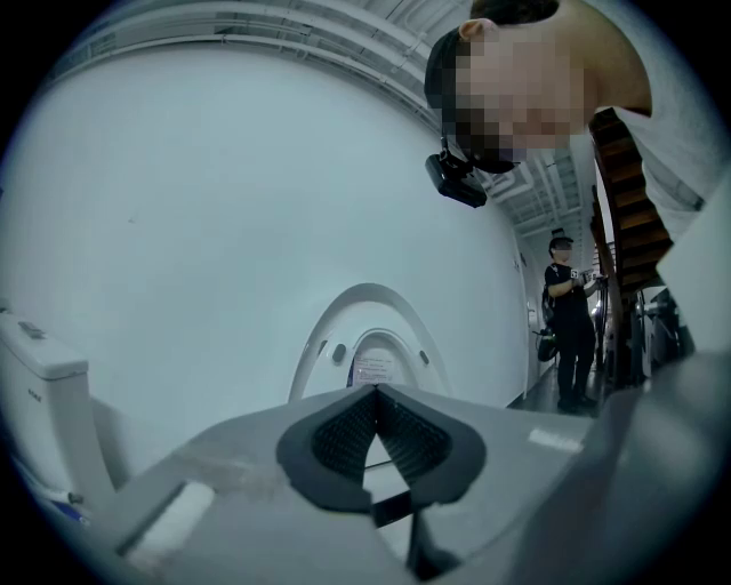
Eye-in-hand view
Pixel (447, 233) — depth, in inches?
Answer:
31.6 inches or so.
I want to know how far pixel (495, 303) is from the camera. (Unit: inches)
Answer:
About 39.5 inches from the camera.
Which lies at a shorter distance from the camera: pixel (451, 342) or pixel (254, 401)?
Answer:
Pixel (254, 401) is nearer the lens.
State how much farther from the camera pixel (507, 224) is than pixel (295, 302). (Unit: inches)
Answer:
It's 53.4 inches farther away.
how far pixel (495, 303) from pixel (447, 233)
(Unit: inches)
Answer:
24.0 inches
